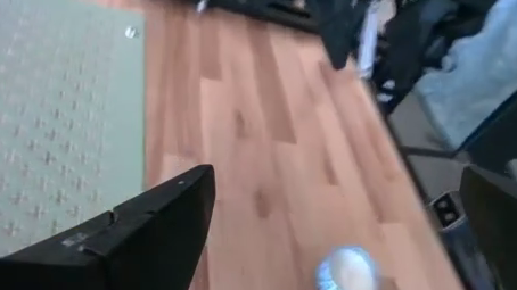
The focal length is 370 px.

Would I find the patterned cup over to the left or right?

right

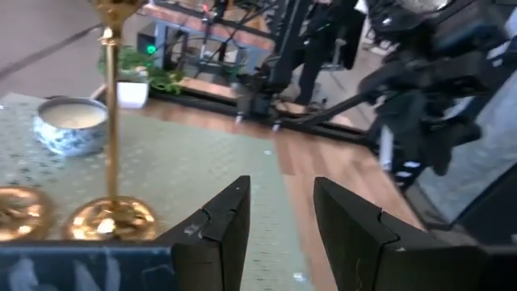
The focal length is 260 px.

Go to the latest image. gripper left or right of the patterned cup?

right

